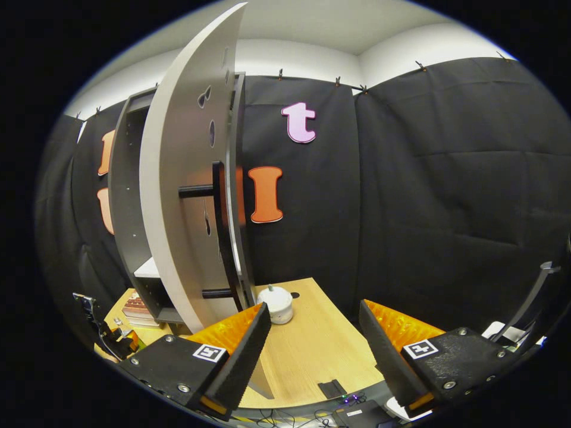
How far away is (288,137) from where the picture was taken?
463 mm

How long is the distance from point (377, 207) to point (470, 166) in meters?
0.285

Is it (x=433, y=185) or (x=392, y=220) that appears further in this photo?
(x=392, y=220)

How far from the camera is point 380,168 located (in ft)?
1.473

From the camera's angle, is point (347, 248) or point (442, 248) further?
point (347, 248)

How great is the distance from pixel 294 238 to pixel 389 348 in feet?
1.482

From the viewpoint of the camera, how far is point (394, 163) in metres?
0.402

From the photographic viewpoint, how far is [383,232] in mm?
455

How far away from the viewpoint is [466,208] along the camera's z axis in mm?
233

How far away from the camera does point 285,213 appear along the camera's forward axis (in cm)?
49.2

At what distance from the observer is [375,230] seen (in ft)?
1.588

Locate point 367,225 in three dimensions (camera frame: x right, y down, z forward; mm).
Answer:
(236, 38, 509)

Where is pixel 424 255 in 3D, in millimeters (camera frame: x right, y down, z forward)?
(306, 106, 330)

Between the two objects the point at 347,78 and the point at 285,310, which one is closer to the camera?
the point at 285,310

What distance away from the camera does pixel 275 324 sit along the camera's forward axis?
292 mm

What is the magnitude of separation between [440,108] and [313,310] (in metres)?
0.553

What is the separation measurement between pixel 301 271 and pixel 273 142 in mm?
408
